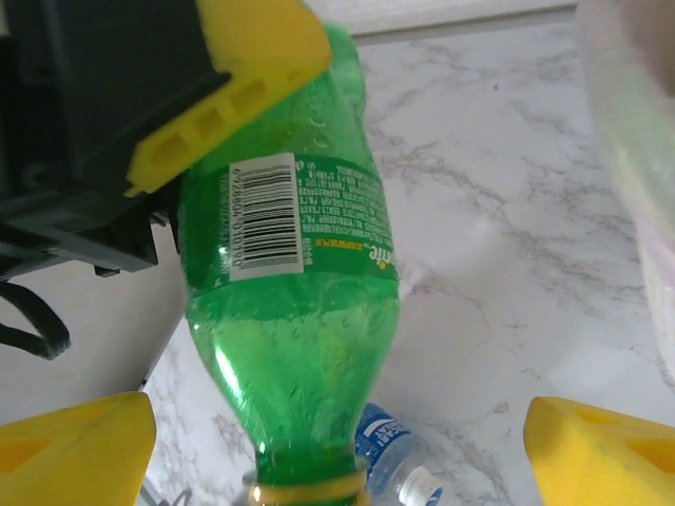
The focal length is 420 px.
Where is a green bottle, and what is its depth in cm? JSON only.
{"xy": [290, 306], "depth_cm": 8.9}
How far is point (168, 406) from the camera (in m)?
0.564
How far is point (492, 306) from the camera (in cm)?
38.5
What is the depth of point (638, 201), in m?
0.094
